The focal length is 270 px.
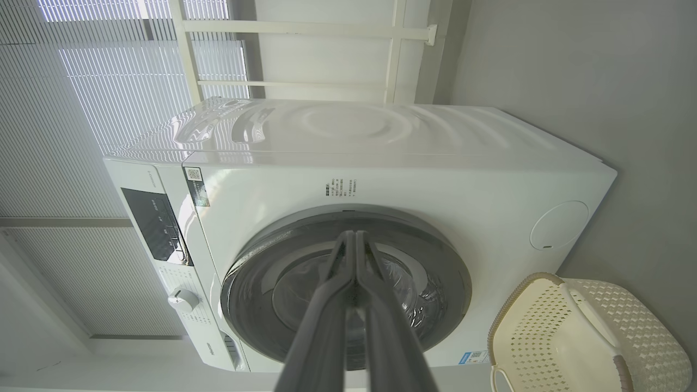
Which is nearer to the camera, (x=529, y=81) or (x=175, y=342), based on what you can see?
(x=529, y=81)

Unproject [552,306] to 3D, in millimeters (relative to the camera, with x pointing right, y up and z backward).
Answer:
(389, -209, -479)

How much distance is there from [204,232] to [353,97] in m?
0.873

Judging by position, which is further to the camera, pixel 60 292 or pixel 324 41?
pixel 60 292

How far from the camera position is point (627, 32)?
1.256 feet

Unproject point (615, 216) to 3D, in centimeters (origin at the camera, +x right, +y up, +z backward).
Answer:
(44.3, -3.5, -41.3)

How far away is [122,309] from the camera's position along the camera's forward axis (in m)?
1.694

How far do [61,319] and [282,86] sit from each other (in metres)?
2.061

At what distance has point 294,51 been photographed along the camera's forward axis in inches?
39.86

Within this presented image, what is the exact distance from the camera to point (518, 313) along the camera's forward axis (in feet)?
1.645

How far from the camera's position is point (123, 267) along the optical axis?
1527mm

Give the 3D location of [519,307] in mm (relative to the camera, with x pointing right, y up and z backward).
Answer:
(331, -215, -492)

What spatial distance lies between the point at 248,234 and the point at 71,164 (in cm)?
142.5

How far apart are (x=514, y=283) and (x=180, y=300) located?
0.659m

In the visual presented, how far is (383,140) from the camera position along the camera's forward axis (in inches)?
18.32

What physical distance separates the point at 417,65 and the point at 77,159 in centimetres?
162.4

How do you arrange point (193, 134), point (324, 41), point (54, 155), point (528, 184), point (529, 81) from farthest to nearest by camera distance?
point (54, 155) > point (324, 41) > point (529, 81) > point (193, 134) > point (528, 184)

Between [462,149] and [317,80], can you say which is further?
[317,80]

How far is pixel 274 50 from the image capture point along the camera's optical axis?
1.005 meters

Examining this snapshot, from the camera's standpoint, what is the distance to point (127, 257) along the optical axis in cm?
149.3

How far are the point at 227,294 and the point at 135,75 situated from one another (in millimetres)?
1125

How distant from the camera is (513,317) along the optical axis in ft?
1.675

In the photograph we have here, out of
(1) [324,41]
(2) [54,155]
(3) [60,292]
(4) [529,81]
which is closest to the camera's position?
(4) [529,81]
